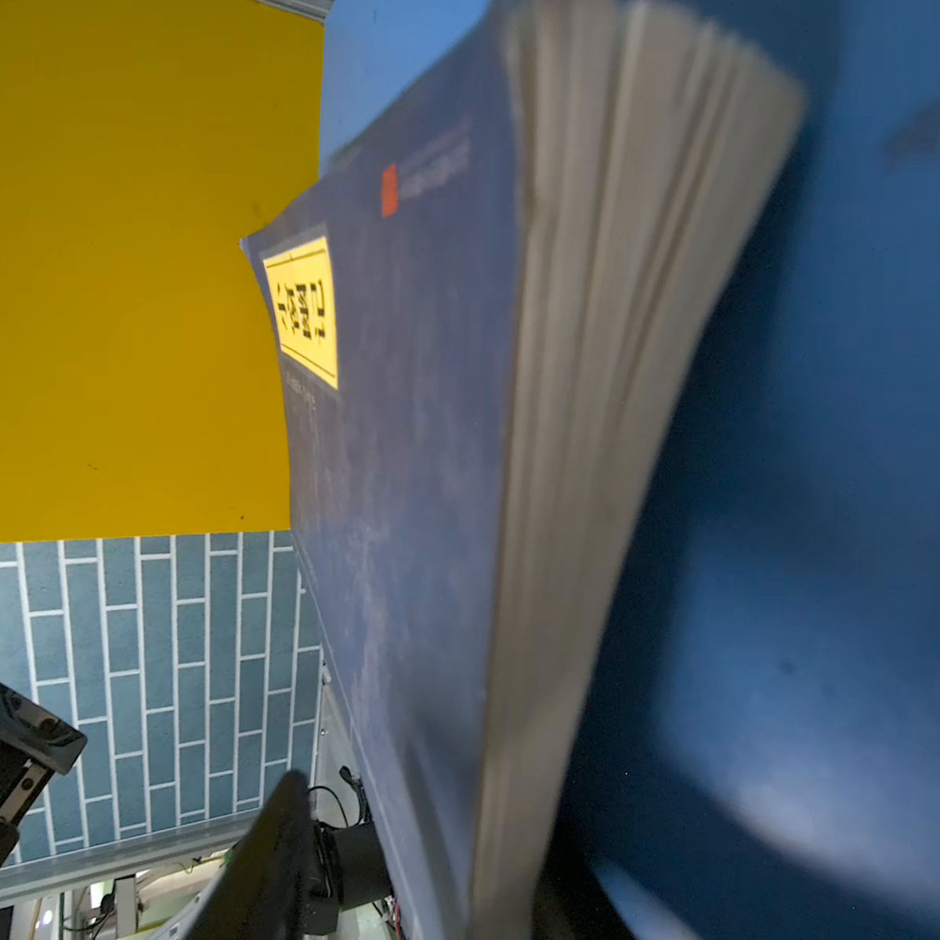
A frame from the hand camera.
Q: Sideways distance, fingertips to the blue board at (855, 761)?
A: Right 42 millimeters.
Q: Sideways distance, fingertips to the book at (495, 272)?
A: Right 11 millimeters.
